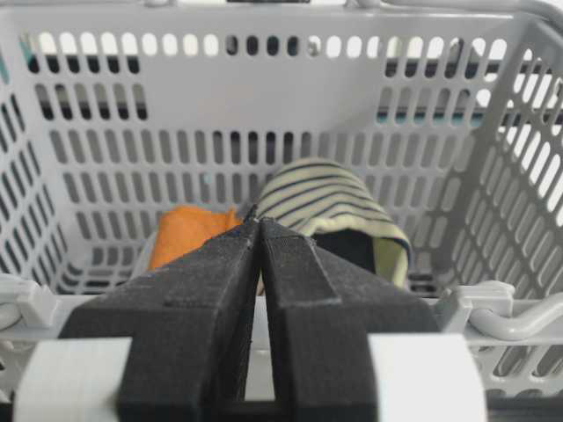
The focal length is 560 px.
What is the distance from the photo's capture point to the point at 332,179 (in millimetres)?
428

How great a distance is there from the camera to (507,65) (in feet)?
1.291

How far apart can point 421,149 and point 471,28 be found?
0.108 meters

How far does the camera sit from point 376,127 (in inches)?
16.98

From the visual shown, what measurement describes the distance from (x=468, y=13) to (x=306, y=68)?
4.44 inches

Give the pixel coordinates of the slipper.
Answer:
(330, 207)

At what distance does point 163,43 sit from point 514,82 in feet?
0.802

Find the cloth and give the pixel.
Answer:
(189, 232)

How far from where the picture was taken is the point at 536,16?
0.366 metres

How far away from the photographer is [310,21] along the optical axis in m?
0.367

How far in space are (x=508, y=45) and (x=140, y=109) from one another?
268 mm

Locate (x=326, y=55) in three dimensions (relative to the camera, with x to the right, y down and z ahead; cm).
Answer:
(3.8, -10.5, 38.7)

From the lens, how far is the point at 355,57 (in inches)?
15.28

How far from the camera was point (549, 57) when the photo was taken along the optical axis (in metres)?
0.343

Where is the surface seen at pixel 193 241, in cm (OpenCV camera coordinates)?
(-6.0, 2.6, 43.0)

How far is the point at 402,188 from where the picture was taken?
490 millimetres
